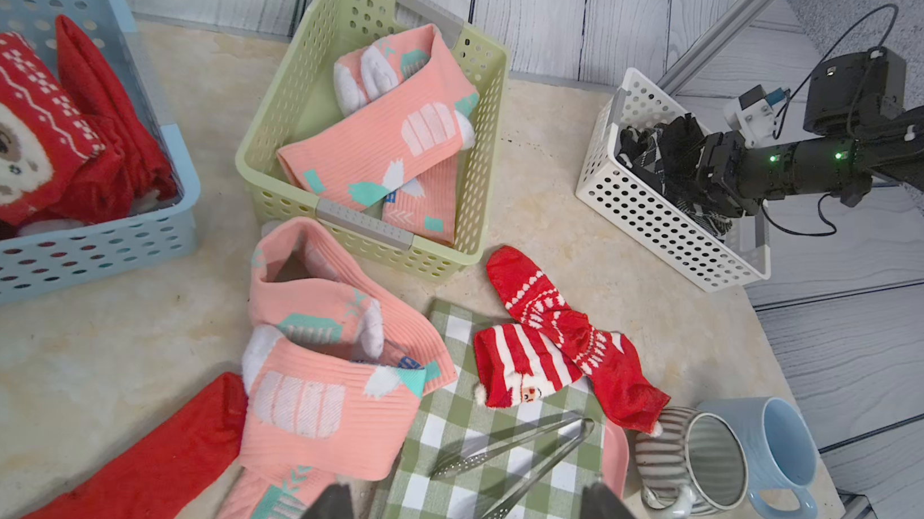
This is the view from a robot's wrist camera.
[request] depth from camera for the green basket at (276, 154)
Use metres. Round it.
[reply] 0.35
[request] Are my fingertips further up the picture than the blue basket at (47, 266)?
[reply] Nope
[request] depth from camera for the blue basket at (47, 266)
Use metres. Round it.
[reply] 0.25
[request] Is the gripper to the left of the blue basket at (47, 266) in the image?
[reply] Nope
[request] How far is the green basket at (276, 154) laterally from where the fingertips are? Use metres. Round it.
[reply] left 0.17
